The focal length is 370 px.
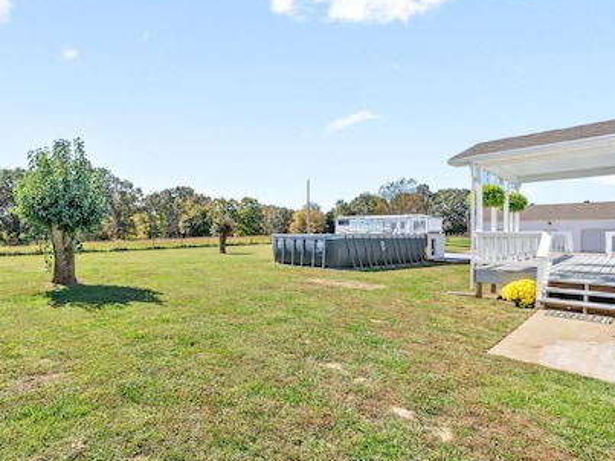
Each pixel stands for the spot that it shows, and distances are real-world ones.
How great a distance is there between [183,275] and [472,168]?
900 cm

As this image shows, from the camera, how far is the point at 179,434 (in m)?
2.68

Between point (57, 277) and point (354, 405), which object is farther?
point (57, 277)

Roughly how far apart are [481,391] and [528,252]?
24.3 ft

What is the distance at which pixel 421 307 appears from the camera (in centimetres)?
810

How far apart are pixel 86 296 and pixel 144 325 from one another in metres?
3.26

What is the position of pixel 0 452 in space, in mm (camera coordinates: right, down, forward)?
(-2128, 1547, 2254)

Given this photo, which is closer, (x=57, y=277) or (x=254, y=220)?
(x=57, y=277)

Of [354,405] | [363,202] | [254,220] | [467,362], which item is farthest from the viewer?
[363,202]

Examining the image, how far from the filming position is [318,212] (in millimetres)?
54550

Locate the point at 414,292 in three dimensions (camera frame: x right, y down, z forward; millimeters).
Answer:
(2575, 1590, 10149)

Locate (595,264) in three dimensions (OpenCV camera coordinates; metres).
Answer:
(6.82, 0.86, 10.50)

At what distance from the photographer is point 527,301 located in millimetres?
8232

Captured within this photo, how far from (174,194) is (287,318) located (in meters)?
51.2

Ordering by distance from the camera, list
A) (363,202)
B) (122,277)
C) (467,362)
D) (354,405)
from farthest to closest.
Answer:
(363,202), (122,277), (467,362), (354,405)

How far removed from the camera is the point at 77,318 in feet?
19.6

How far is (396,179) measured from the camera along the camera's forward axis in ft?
275

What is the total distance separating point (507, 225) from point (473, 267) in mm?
3412

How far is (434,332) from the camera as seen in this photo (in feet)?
20.1

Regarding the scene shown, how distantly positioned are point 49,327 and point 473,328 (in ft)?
22.1

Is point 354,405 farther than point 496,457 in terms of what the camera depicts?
Yes

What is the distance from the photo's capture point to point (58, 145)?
883 cm

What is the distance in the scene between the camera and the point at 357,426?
3024mm
